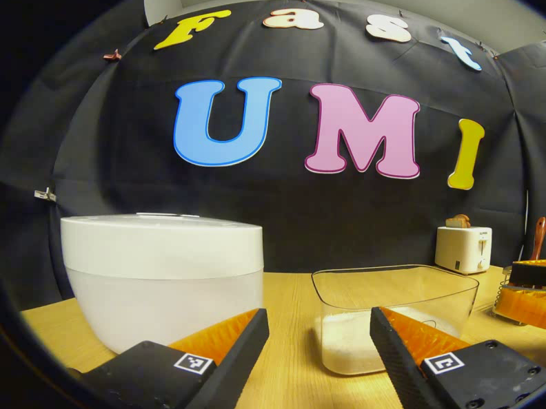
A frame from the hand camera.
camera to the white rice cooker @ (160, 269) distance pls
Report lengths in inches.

About 6.8 inches.

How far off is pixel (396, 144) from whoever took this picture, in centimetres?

That's 56.0 centimetres.

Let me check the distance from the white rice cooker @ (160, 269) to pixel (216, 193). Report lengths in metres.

About 0.465 metres.

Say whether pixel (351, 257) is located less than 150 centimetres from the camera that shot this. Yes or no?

Yes

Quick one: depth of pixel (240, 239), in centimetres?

20.9 centimetres from the camera.

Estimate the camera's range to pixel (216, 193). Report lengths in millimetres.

Roughly 625 millimetres.

